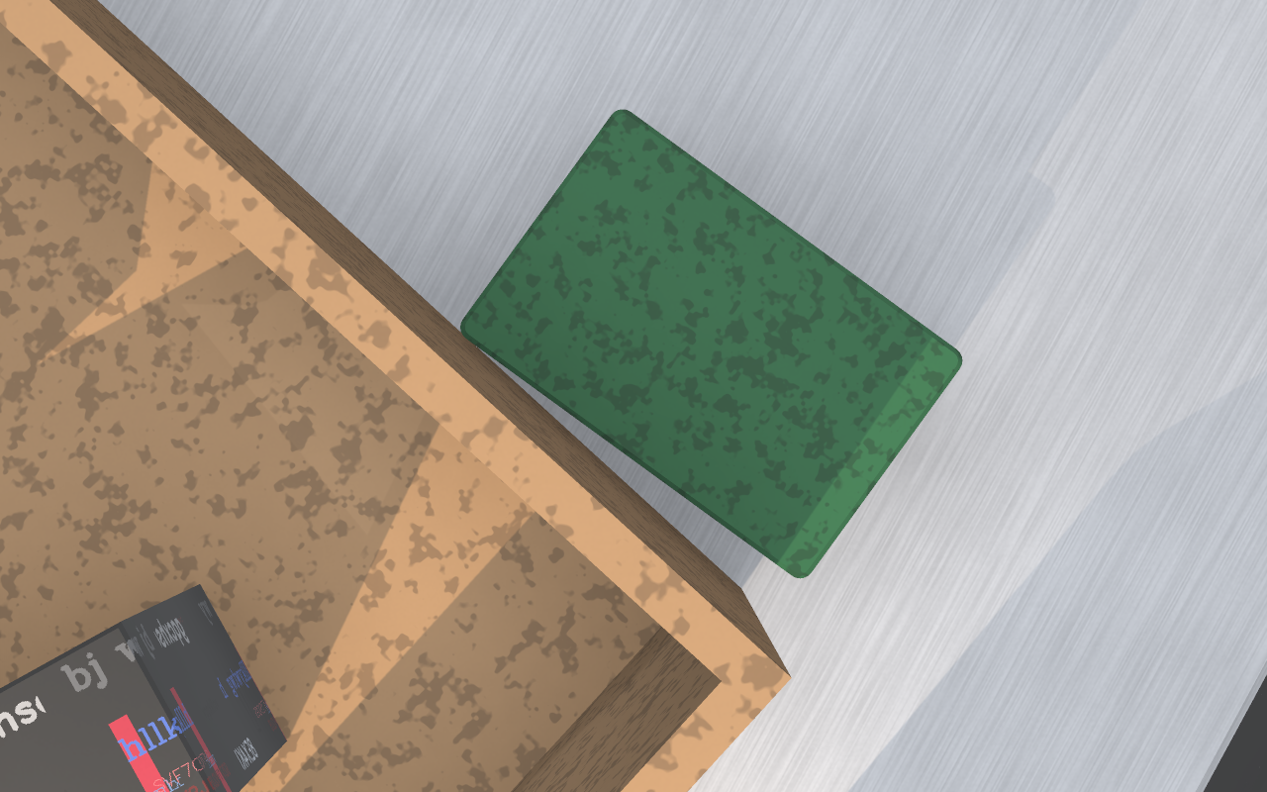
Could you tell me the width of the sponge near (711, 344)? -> About 5.5 centimeters, judging by the image.
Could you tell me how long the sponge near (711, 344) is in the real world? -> 8.5 centimeters end to end.
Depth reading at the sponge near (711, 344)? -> 52.5 centimeters from the camera.
